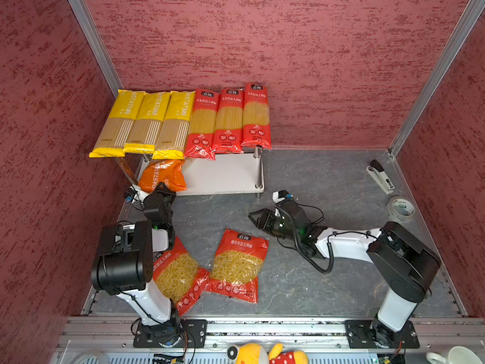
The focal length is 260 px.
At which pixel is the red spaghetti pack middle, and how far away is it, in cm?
(229, 130), 75.8 cm
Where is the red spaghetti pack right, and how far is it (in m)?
(256, 133), 0.756 m
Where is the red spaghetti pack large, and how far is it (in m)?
(203, 116), 0.800 m
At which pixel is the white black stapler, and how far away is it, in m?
(380, 177), 1.093 m
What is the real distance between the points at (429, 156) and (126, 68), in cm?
120.6
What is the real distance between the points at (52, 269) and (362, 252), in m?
0.803
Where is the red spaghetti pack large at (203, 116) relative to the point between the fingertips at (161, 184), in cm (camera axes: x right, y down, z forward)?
18.3, -21.2, -14.4
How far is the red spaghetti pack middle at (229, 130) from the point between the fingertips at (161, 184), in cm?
36.4
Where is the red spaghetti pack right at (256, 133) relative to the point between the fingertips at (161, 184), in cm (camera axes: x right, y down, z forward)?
34.4, -15.4, -18.8
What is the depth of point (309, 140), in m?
1.231
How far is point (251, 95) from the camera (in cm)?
86.4
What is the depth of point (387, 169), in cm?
117.6
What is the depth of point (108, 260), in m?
0.493
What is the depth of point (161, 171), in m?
0.960
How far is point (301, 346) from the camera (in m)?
0.743
